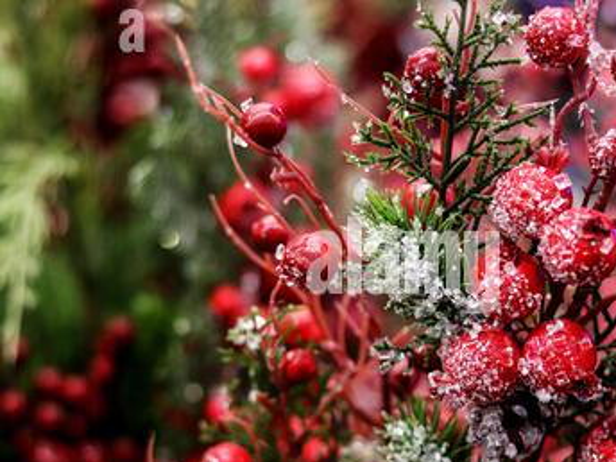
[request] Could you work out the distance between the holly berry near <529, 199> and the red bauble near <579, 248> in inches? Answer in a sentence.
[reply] Going straight from the holly berry near <529, 199> to the red bauble near <579, 248> covers 0.5 inches.
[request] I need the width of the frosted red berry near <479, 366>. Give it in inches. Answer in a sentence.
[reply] The span of the frosted red berry near <479, 366> from edge to edge is 0.6 inches.
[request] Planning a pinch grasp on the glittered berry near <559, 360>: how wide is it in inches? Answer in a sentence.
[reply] The physical width of the glittered berry near <559, 360> comes out to 0.5 inches.
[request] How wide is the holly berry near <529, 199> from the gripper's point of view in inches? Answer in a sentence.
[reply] To fit around the holly berry near <529, 199>, the fingers should spread 0.6 inches.
